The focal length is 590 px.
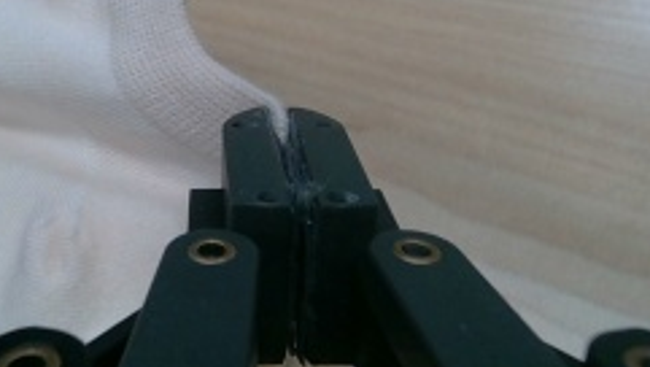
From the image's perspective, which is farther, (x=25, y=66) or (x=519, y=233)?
(x=519, y=233)

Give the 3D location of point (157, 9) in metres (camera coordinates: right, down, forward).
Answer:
(-0.039, -0.040, 0.129)

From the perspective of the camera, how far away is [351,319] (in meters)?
0.083

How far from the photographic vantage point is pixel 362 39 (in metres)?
0.221

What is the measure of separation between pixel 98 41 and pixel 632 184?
154 millimetres

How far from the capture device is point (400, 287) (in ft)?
0.228

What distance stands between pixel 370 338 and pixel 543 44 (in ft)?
0.534

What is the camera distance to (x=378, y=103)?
0.206m

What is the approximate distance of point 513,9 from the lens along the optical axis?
0.220m

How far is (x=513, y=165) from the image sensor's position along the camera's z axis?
190mm

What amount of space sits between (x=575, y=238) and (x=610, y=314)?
0.069 ft

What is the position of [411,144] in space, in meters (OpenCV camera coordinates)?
(0.027, -0.013, 0.198)

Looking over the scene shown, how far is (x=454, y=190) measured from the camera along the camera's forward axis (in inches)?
7.40

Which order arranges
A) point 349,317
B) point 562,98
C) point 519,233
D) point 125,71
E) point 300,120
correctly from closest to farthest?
point 349,317 < point 300,120 < point 125,71 < point 519,233 < point 562,98

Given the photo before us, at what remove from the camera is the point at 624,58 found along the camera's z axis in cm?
20.5

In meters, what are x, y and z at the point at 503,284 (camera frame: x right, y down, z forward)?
(0.048, 0.027, 0.173)

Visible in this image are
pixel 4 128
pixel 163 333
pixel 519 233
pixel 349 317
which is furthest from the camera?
pixel 519 233

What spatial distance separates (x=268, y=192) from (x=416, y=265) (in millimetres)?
21

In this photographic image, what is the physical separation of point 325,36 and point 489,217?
0.298 ft

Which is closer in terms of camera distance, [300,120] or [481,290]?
[481,290]

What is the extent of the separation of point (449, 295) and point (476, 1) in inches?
7.08

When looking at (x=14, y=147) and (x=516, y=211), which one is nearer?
(x=14, y=147)

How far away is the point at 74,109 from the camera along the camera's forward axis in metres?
0.133
